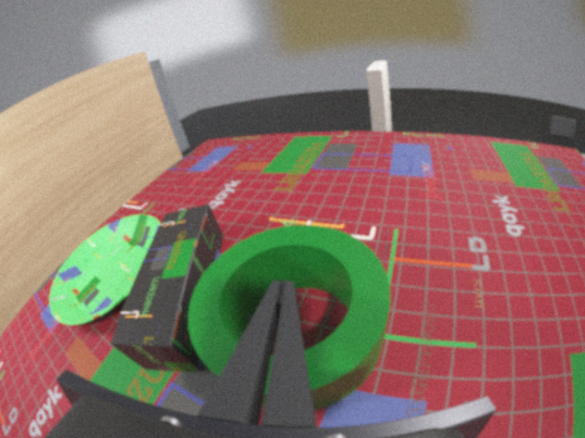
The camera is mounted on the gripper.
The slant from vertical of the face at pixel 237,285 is 0 deg.
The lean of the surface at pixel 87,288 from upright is 90 deg.
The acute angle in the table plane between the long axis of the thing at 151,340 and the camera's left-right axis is 86 deg.
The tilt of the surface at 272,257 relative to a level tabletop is 90 deg.
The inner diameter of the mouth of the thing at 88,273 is 6.6 inches.
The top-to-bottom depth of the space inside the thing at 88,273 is 0.7 inches.
